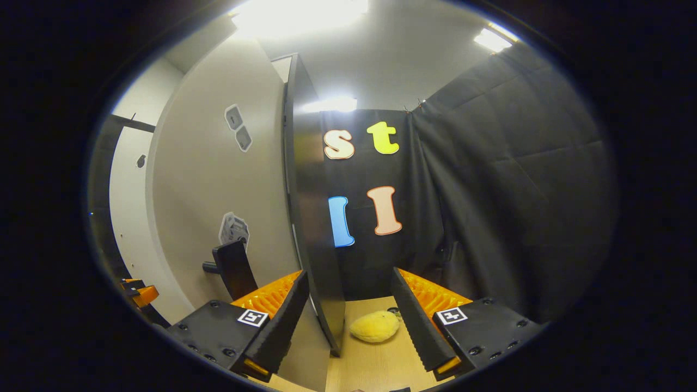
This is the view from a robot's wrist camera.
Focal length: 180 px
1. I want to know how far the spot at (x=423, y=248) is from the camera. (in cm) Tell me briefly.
I'd say 95.2 cm.
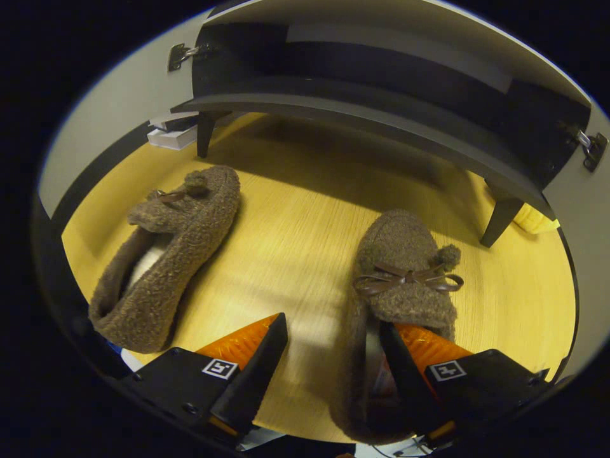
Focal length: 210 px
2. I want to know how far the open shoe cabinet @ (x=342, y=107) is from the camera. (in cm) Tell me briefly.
I'd say 15.5 cm.
